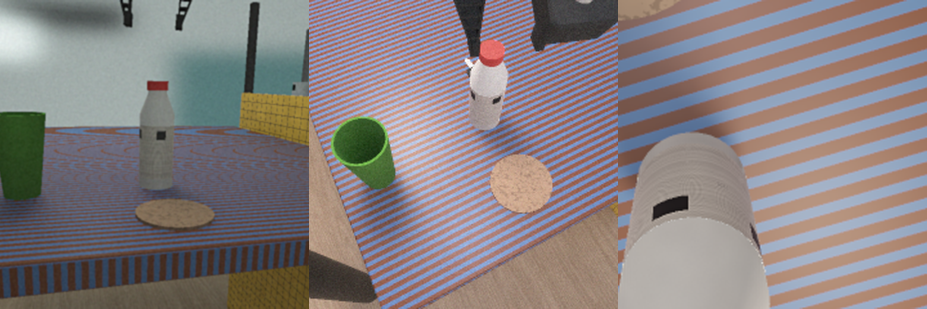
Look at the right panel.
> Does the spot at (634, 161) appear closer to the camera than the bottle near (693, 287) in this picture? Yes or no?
no
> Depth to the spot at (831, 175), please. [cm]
about 34.2 centimeters
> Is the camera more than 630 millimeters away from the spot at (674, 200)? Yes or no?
no
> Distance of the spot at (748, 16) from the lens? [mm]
about 314 millimeters
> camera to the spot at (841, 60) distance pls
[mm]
about 325 millimeters
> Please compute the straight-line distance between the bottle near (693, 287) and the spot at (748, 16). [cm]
about 13.8 centimeters
